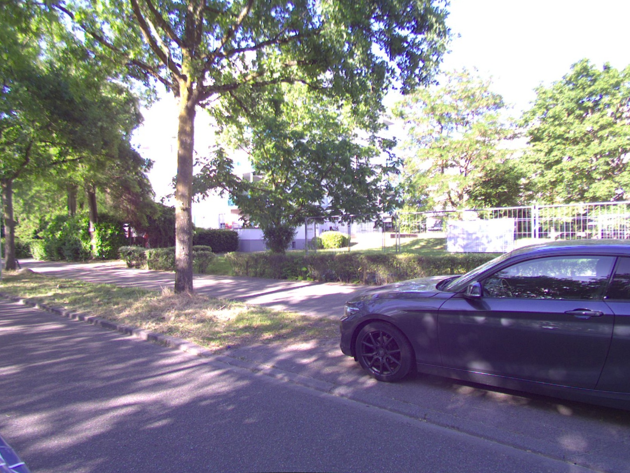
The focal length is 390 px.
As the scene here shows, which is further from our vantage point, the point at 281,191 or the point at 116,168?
the point at 116,168

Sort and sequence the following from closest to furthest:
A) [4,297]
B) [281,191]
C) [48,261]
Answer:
[4,297] → [281,191] → [48,261]

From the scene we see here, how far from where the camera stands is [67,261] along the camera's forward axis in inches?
932

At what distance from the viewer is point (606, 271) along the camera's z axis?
3.97 meters

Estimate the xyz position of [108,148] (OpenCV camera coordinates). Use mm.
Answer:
(-10095, -4165, 18678)

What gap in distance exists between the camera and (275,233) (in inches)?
651

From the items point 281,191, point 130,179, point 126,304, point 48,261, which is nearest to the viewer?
point 126,304

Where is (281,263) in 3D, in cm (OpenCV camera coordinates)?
(-117, 93, 1360)

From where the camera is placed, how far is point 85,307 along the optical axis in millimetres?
8848

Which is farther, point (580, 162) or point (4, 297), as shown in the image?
point (580, 162)

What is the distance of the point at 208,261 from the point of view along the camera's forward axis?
16216mm

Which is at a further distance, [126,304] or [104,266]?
[104,266]

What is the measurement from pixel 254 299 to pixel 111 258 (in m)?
17.7

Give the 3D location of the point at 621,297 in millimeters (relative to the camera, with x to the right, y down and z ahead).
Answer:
(2353, 458, 3141)

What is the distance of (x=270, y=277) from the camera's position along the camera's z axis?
13826 mm

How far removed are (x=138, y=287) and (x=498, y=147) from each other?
21.3 m

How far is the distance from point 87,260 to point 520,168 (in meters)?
26.5

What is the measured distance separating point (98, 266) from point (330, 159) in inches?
590

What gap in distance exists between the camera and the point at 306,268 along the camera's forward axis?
12664 mm

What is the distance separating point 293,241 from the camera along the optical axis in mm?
17286

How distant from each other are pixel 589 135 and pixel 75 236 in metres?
30.1

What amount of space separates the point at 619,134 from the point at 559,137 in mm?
2564

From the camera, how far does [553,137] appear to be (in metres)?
22.9
